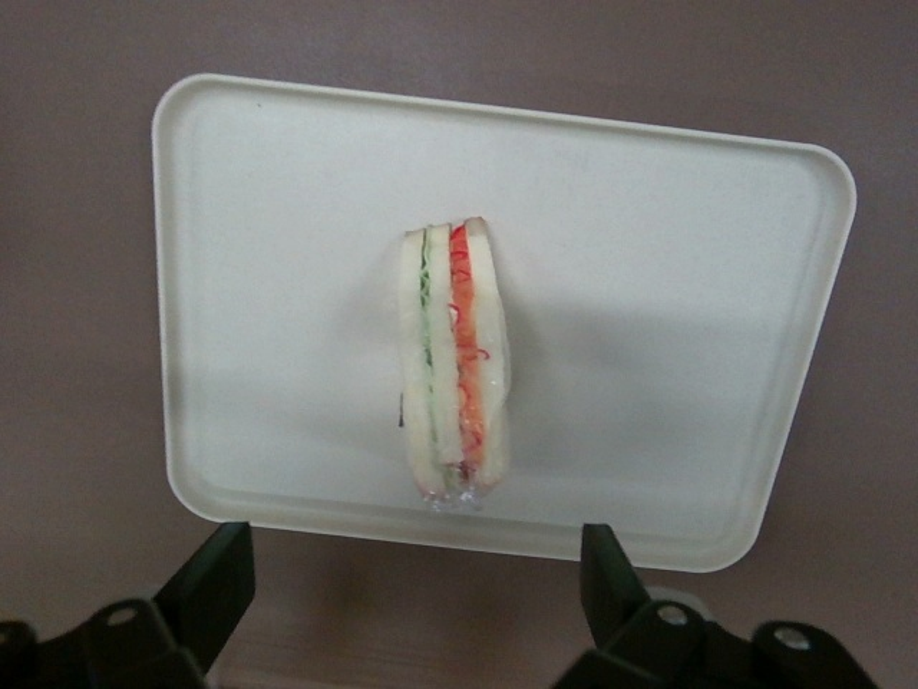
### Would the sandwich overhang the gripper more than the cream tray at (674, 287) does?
no

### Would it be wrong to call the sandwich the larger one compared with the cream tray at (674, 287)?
yes

